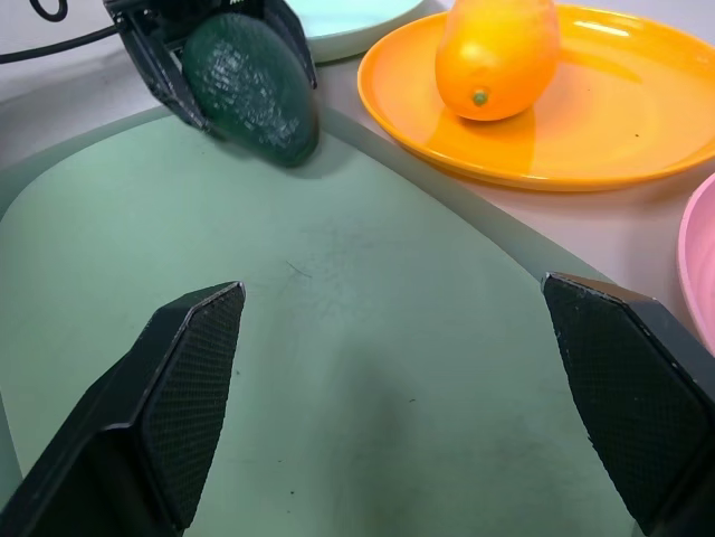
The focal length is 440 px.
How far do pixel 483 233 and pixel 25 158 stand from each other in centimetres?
25.2

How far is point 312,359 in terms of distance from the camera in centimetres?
15.1

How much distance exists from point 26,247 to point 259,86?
12.8 centimetres

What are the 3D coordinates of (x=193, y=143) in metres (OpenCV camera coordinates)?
(-0.086, -0.067, 0.240)

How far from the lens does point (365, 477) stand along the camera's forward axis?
125 mm

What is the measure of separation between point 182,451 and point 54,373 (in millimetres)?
118

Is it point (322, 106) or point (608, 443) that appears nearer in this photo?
point (608, 443)

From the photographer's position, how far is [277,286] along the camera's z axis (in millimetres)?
173

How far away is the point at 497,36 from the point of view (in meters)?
0.20

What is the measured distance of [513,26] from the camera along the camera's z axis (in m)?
0.20

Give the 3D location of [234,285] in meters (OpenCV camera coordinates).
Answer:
(-0.026, 0.004, 0.097)

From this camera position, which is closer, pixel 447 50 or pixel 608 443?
pixel 608 443

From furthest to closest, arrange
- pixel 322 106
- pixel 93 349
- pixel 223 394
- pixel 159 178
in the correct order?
pixel 322 106, pixel 159 178, pixel 93 349, pixel 223 394

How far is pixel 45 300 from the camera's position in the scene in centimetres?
17.6

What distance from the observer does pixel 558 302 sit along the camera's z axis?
9.5 centimetres

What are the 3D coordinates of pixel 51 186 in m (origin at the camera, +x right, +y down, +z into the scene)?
(-0.154, -0.042, 0.224)

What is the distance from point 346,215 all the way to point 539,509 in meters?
0.13

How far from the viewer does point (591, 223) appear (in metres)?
0.18

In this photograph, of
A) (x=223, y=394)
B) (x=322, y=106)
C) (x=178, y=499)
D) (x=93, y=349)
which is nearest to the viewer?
(x=178, y=499)

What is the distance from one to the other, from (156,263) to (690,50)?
11.86 inches

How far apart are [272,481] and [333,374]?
0.122ft

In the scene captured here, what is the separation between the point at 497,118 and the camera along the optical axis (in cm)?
21.4

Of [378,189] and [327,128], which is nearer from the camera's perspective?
[378,189]
